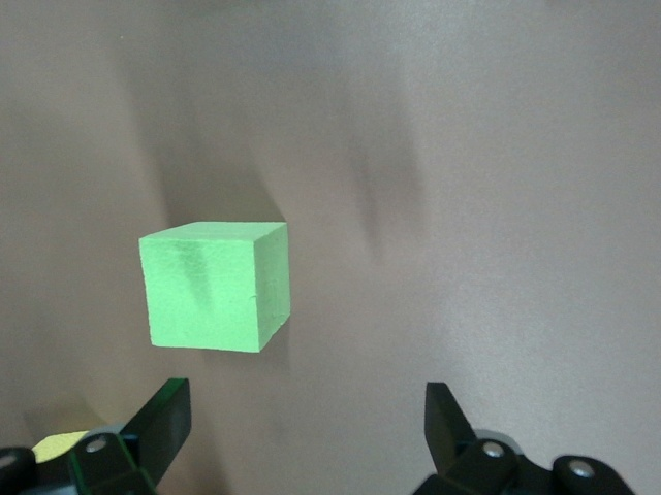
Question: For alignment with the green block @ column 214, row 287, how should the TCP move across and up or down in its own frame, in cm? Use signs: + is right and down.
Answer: [-4.9, -4.2]

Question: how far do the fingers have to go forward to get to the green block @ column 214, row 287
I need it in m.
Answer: 0.037

